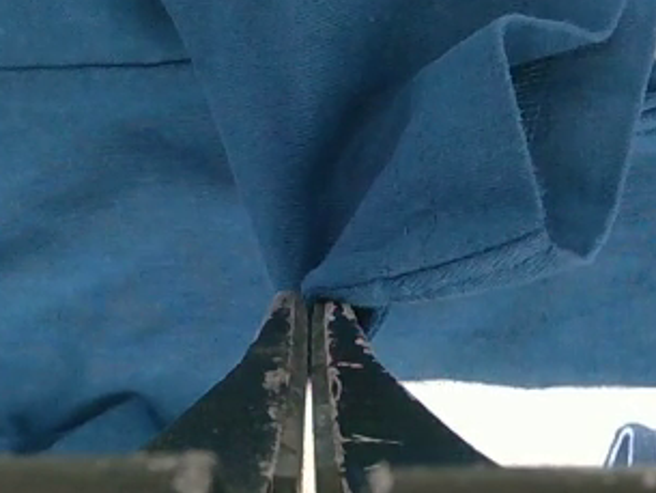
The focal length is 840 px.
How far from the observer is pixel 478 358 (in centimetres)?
22.1

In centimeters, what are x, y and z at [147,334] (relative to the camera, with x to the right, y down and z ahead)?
(-4.7, 2.2, 21.8)

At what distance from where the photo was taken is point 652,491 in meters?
0.036

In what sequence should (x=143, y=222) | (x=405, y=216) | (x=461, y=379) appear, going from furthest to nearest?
(x=461, y=379) → (x=143, y=222) → (x=405, y=216)

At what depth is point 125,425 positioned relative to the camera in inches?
8.95

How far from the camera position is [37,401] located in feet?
0.746

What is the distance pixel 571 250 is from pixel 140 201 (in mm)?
100

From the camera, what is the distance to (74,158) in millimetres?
193

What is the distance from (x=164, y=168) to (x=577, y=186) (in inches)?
3.64

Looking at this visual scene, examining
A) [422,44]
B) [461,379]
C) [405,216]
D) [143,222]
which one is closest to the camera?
[405,216]

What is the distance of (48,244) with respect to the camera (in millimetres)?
204

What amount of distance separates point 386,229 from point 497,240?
19mm

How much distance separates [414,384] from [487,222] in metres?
0.092

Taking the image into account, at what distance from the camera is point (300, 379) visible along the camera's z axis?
0.348ft

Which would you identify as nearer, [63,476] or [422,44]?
[63,476]

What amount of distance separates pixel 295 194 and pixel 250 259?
4.5 cm

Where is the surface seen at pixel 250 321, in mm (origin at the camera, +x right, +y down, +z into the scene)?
(-20, 19, 215)

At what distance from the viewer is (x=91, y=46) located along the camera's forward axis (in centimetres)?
17.7

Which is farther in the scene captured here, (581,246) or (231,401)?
(581,246)

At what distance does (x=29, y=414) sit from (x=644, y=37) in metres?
0.179

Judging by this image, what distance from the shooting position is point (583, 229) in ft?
0.513

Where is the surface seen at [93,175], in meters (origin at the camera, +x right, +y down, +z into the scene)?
(-0.055, -0.017, 0.196)

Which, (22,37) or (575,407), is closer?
(22,37)
